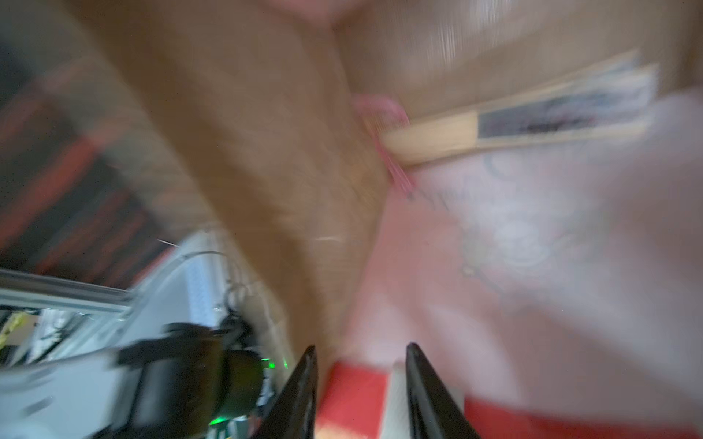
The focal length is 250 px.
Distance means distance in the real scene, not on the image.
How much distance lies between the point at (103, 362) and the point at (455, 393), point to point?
Just about 27.8 cm.
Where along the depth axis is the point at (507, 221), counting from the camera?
24.3 cm, roughly.
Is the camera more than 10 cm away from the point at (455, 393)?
Yep.
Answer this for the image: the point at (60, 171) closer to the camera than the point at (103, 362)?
Nope.
